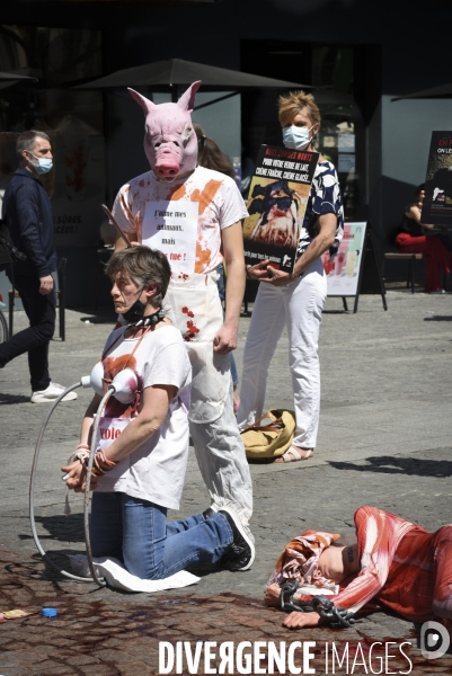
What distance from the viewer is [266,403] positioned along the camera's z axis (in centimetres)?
919

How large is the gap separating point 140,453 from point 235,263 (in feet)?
3.59

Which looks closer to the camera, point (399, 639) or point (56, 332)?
point (399, 639)

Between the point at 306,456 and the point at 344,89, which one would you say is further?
the point at 344,89

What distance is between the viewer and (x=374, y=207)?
19.3 metres

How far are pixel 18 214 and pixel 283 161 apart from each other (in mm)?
2880

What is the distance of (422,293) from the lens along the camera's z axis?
57.5 feet

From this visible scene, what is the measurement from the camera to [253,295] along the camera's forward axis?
1612cm

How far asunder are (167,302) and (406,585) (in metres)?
1.73

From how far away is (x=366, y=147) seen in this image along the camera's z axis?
63.6 feet

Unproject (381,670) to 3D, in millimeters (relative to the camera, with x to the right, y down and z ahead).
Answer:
(509, 1090, 4031)

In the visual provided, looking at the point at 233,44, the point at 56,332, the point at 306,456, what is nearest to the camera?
the point at 306,456

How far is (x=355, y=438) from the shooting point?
788cm

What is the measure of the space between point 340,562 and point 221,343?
48.4 inches

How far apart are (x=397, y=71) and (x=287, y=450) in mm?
12883

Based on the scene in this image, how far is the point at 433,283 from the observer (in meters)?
17.6

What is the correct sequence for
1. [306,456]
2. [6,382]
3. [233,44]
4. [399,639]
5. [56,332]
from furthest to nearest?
[233,44] → [56,332] → [6,382] → [306,456] → [399,639]

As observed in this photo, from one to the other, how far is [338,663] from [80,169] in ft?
42.3

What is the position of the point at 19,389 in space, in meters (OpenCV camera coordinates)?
(-1.69, 0.42, 10.10)

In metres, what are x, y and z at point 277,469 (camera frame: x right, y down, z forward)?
(0.30, 0.76, 7.08)

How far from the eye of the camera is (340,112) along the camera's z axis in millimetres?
19359

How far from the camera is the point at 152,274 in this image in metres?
5.05
